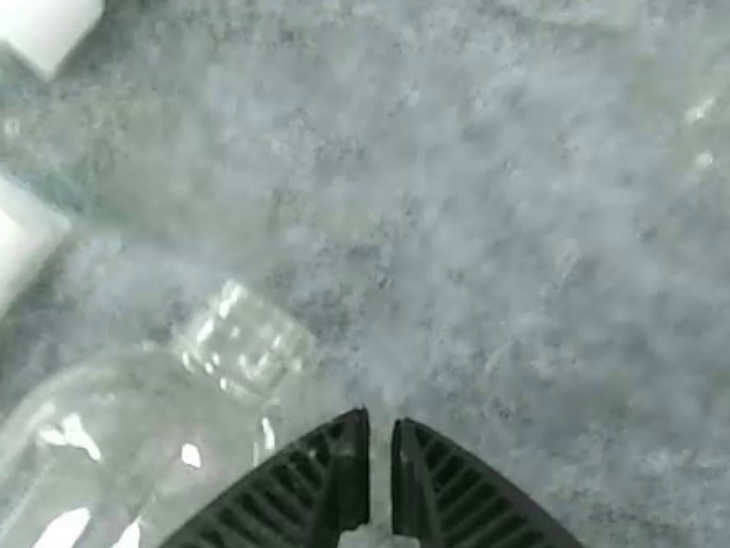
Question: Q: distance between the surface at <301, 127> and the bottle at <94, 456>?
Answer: ~73 millimetres

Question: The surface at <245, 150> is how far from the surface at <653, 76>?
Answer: Just about 83 millimetres.

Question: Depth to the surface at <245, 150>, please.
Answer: Roughly 151 millimetres from the viewpoint.

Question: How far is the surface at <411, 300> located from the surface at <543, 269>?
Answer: Roughly 27 millimetres in a straight line.

